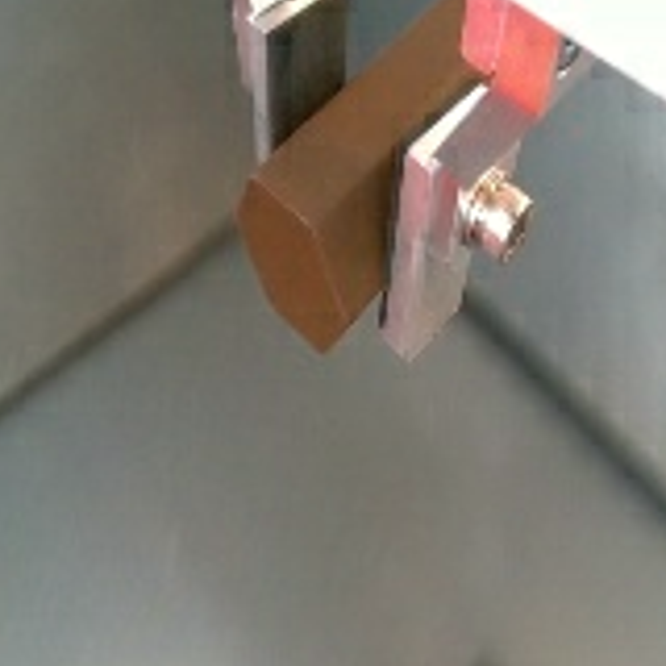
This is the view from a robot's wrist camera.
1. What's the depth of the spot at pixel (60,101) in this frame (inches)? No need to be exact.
It's about 12 inches away.
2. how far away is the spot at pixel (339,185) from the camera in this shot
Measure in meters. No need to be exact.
Roughly 0.13 meters from the viewpoint.
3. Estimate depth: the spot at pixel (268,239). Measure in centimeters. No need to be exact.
The spot at pixel (268,239) sits about 13 centimeters away.
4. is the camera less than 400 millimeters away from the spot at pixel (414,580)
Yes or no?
yes
